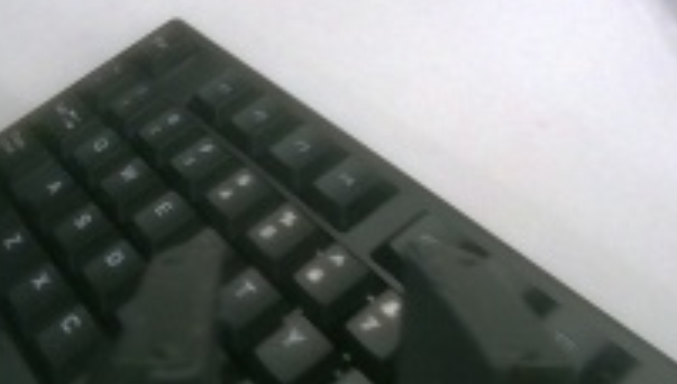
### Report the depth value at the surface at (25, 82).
0.279 m

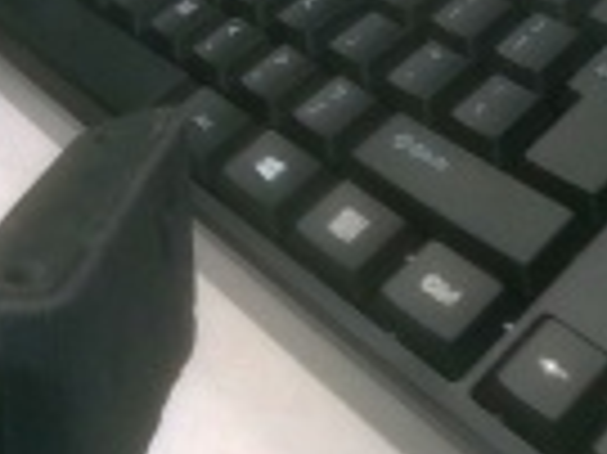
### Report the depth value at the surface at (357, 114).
0.201 m

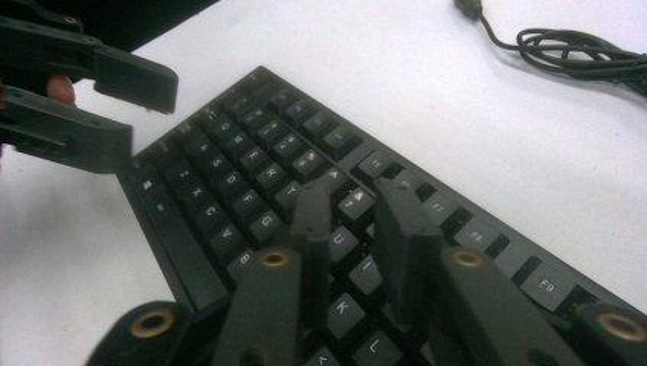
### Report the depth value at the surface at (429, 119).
0.205 m

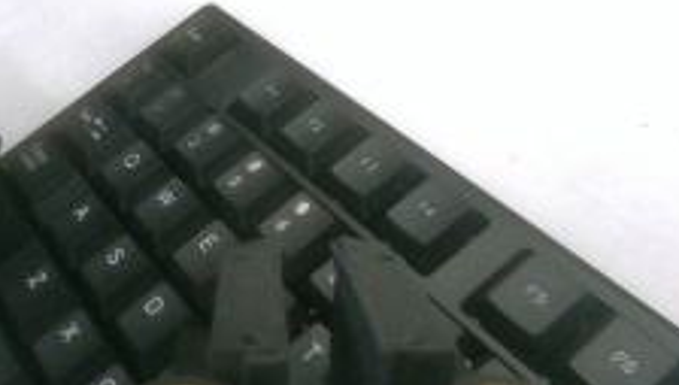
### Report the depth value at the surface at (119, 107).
0.188 m

